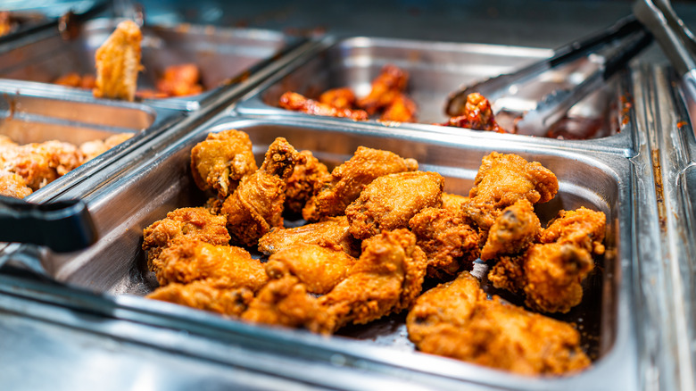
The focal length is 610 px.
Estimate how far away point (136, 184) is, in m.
0.332
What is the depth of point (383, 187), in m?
0.325
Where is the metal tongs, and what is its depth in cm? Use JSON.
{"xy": [561, 58], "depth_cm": 44.2}
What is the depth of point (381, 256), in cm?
28.1
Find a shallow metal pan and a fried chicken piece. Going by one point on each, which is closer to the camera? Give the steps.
Shallow metal pan: at (444, 79), depth: about 55.9 cm
Fried chicken piece: at (492, 332), depth: about 24.7 cm
Depths: 24.7 < 55.9
Answer: fried chicken piece
